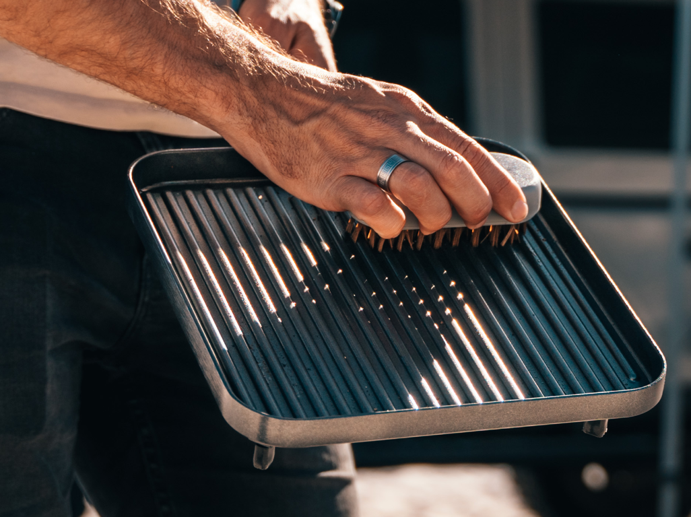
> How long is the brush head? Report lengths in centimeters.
10.4
